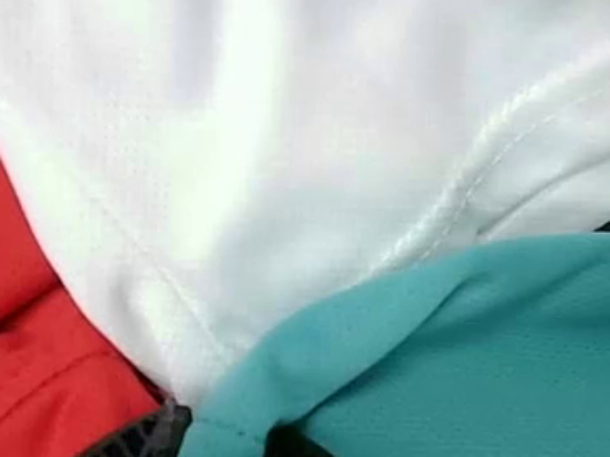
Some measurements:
Let me check the distance from the spot at pixel <329, 160> to the spot at pixel <467, 409>. Report lengths in mm.
=> 49 mm
Quick one: depth of the spot at pixel <150, 34> (mm)?
=> 122 mm
How far off is the spot at pixel <363, 407> from the spot at pixel <487, 230> (mm)?
=> 40 mm
Depth estimate for the spot at pixel <467, 409>, please. Report lengths in mm.
=> 133 mm
Can you tell how far the spot at pixel <570, 196> is from the camera (mm)?
=> 144 mm
Does the spot at pixel <329, 160> sit beyond the 100 mm mark from the camera? Reply YES or NO.
=> YES
Estimate how far from the lens the spot at pixel <363, 407> is. Report lengths in mm.
=> 130 mm
How far apart are the spot at pixel <150, 34> and the spot at pixel <570, 196> in real space, point to point (mm)?
=> 80 mm
